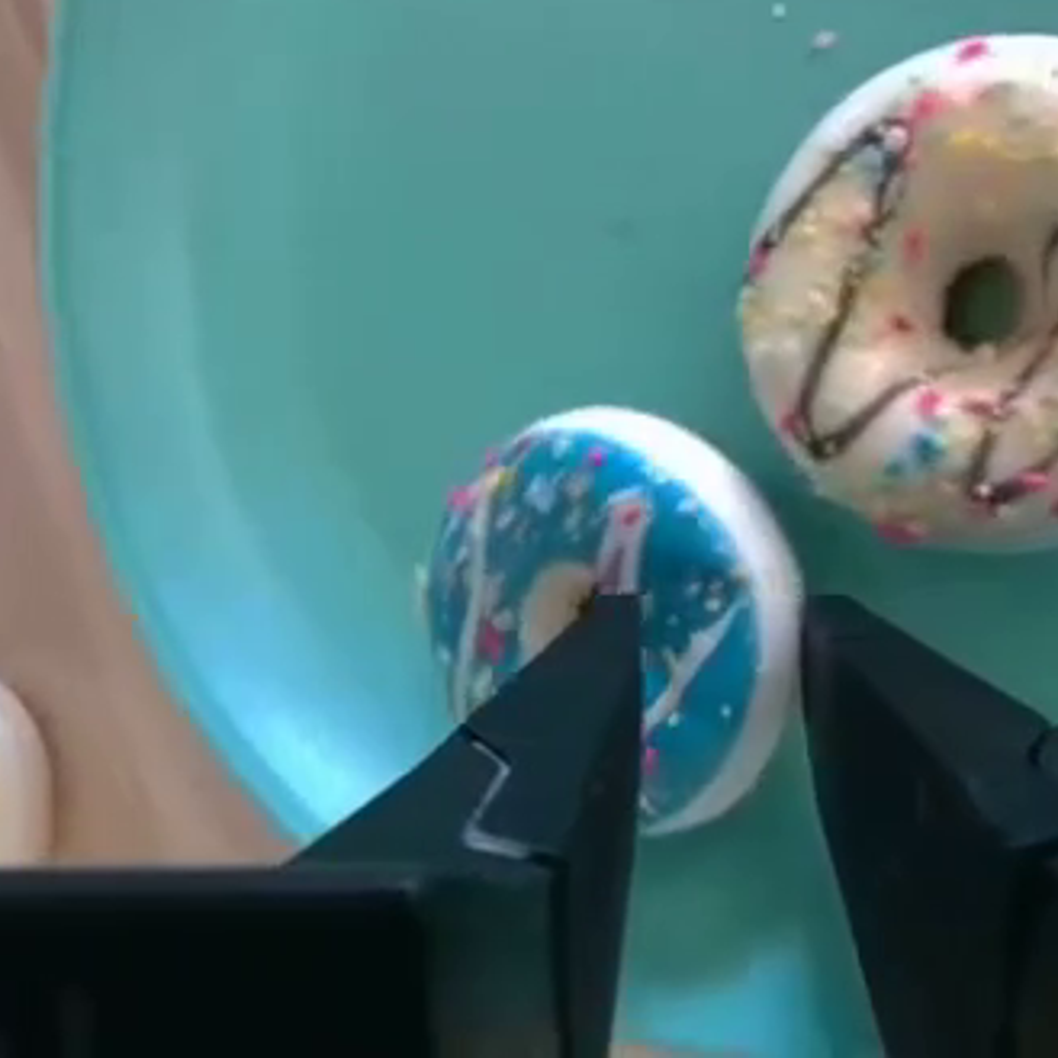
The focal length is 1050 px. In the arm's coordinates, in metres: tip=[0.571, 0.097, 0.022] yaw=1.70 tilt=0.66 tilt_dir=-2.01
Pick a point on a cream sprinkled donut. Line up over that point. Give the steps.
Cream sprinkled donut: pixel (1008, 287)
Spot straight below the gripper: (743, 657)
Error right in the image ~ 0.027 m
Error up in the image ~ 0.036 m
Image right, in the arm's axes = (cos(yaw), sin(yaw)) = (cos(1.70), sin(1.70)) = (-0.129, 0.992)
Image up, in the arm's axes = (-sin(yaw), cos(yaw)) = (-0.992, -0.129)
Move = error right * image right + error up * image up = 0.027 * (-0.129, 0.992) + 0.036 * (-0.992, -0.129) = (-0.039, 0.022) m
New position = tip + move = (0.571, 0.097) + (-0.039, 0.022) = (0.532, 0.119) m
Length of the move = sqrt((-0.039)**2 + 0.022**2) = 0.045 m
Lined up before the move (within 0.02 m)? 0.045 >= 0.02, so no
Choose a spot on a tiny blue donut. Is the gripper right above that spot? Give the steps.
Tiny blue donut: pixel (696, 580)
Spot straight below the gripper: (743, 657)
Error right in the image ~ -0.004 m
Error up in the image ~ 0.008 m
Image right, in the arm's axes = (cos(yaw), sin(yaw)) = (cos(1.70), sin(1.70)) = (-0.129, 0.992)
Image up, in the arm's axes = (-sin(yaw), cos(yaw)) = (-0.992, -0.129)
Move = error right * image right + error up * image up = -0.004 * (-0.129, 0.992) + 0.008 * (-0.992, -0.129) = (-0.007, -0.005) m
New position = tip + move = (0.571, 0.097) + (-0.007, -0.005) = (0.564, 0.092) m
Length of the move = sqrt((-0.007)**2 + (-0.005)**2) = 0.009 m
Lined up (within 0.02 m)? 0.009 < 0.02, so yes
